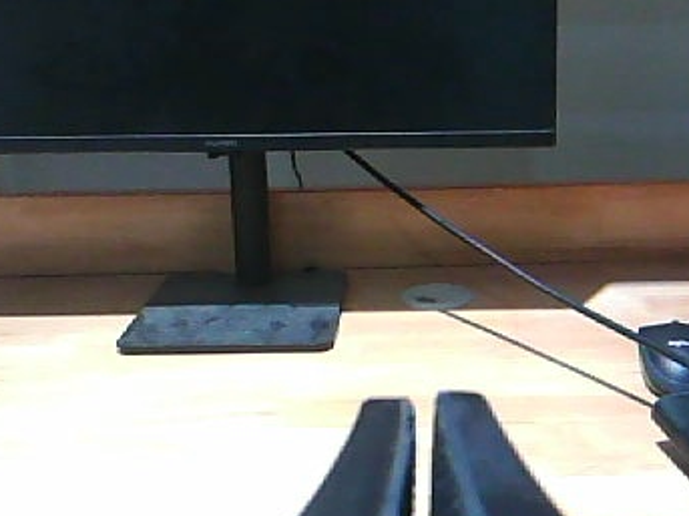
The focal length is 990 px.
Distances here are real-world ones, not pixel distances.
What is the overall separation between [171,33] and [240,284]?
0.789 feet

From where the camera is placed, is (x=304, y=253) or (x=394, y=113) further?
(x=304, y=253)

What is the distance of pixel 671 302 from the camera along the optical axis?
880 millimetres

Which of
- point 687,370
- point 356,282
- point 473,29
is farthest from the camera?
point 356,282

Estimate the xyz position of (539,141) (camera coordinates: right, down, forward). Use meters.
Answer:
(0.164, -0.098, 0.821)

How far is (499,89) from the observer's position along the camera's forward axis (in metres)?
0.814

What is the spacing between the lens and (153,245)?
0.986 m

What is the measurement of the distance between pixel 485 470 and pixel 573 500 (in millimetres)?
514

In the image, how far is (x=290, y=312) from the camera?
0.854 metres

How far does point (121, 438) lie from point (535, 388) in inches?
11.44

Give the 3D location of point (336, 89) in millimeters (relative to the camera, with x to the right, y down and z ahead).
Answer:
(-6, -139, 818)

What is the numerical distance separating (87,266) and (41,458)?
0.365 meters

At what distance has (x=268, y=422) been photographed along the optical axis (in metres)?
0.690

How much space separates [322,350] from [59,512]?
258 millimetres

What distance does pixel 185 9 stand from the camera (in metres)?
0.797

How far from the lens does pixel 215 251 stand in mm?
981

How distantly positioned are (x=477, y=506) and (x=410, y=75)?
74.4cm

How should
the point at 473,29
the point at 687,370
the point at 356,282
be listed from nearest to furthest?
the point at 687,370 → the point at 473,29 → the point at 356,282

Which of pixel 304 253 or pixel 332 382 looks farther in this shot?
pixel 304 253

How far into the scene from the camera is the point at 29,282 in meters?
0.977

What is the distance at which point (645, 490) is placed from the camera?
588 millimetres

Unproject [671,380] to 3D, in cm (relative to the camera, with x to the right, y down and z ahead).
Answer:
(23.3, 8.8, 69.7)
